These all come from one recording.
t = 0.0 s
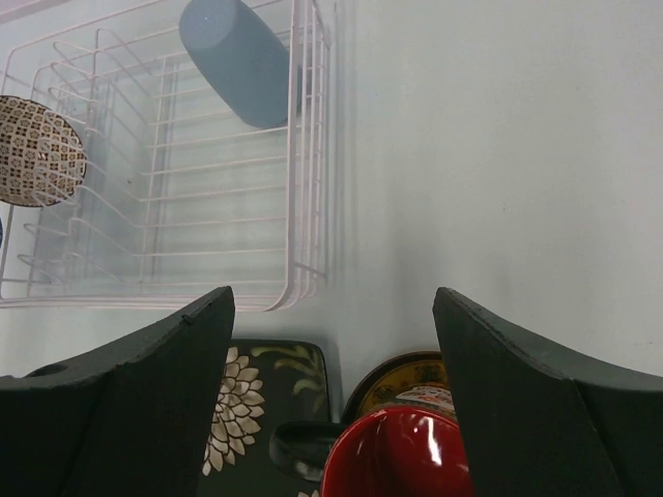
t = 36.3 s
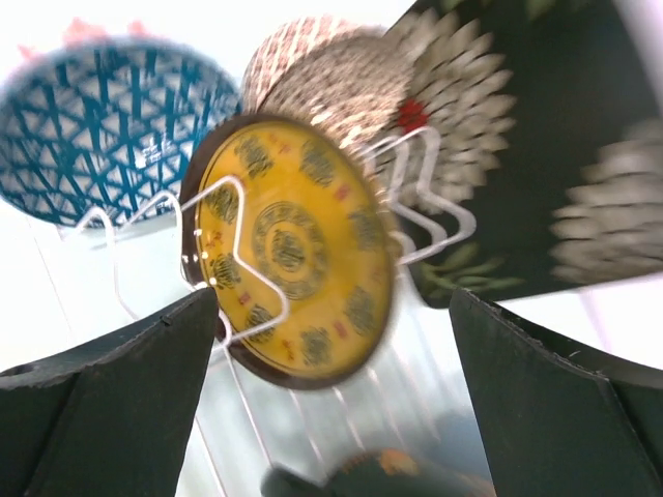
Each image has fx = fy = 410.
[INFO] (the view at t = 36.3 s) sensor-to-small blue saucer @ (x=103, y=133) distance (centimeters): 23
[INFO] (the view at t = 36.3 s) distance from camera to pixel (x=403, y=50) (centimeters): 27
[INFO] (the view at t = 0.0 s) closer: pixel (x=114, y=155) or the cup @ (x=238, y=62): cup @ (x=238, y=62)
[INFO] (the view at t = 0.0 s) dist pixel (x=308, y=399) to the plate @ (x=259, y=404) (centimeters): 5
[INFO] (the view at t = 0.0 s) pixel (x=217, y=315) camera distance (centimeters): 13
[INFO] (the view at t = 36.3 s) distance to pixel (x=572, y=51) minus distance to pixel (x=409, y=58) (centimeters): -7
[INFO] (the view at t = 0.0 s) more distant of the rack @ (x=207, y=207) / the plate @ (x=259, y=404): rack
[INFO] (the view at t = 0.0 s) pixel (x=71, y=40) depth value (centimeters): 57
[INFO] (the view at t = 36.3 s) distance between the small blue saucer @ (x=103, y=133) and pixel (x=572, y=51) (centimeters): 26
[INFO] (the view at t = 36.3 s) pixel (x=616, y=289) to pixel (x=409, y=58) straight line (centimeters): 31
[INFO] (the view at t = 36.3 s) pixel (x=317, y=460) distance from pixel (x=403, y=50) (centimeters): 29
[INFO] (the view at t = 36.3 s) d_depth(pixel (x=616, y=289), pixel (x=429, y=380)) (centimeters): 6
